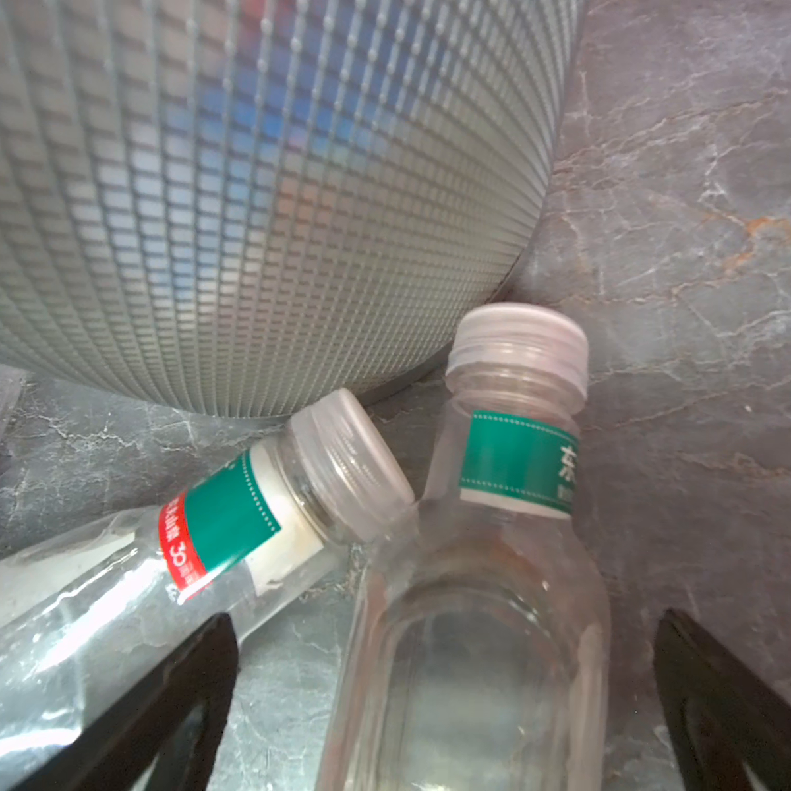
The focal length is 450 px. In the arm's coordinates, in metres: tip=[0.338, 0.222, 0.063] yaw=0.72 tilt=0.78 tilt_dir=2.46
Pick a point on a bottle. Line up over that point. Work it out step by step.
Bottle: pixel (471, 726)
Going straight down, the gripper lands at: (462, 600)
Error right in the image ≈ 0.007 m
Error up in the image ≈ -0.018 m
Image right, in the arm's axes = (cos(yaw), sin(yaw)) = (cos(0.72), sin(0.72)) = (0.752, 0.659)
Image up, in the arm's axes = (-sin(yaw), cos(yaw)) = (-0.659, 0.752)
Move = error right · image right + error up · image up = 0.007 · (0.752, 0.659) + (-0.018) · (-0.659, 0.752) = (0.017, -0.009) m
Goal = tip + move = (0.338, 0.222) + (0.017, -0.009) = (0.355, 0.213) m
Distance to move = √(0.017² + (-0.009)²) = 0.019 m
Lined up before moving (within 0.02 m)? 0.019 < 0.02, so yes
